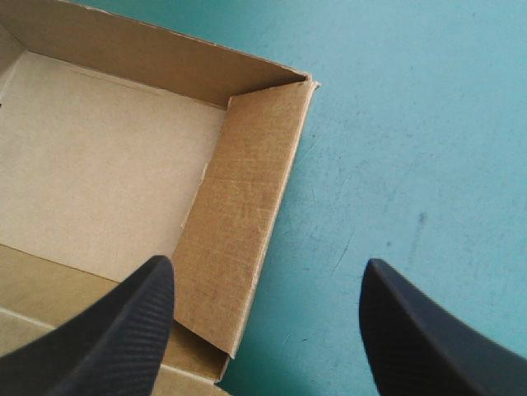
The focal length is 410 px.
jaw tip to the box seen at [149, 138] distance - 27.0 centimeters
